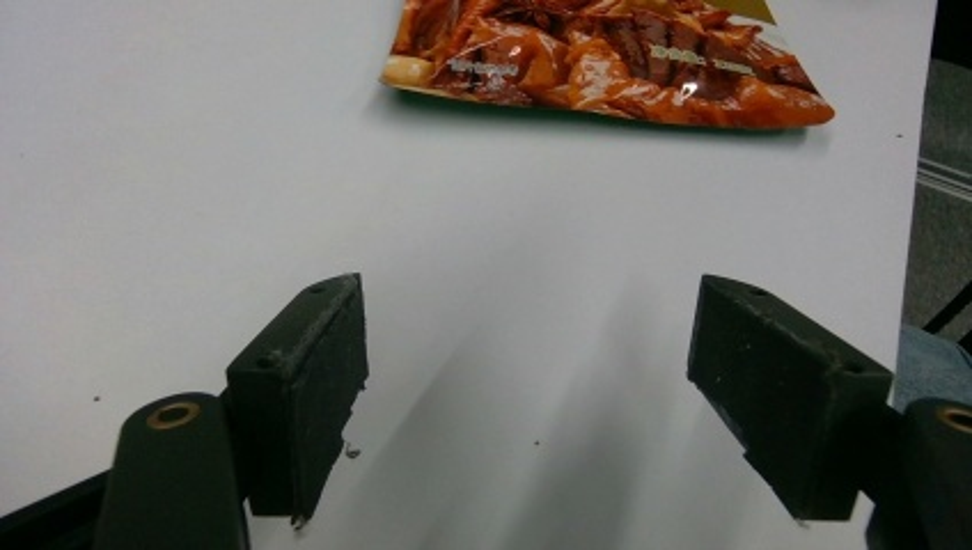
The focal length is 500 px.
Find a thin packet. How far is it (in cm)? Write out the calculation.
Pixel: (670, 63)
Endpoints: (386, 64), (798, 64)
Apparent size = 798 - 386 = 412 px
Real size ~ 16.4 cm
Depth = focal length * real size / apparent size = 500 * 16.4 / 412 = 19.9 cm
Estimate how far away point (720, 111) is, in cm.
18.0
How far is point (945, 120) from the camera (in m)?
1.183
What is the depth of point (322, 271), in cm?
14.7
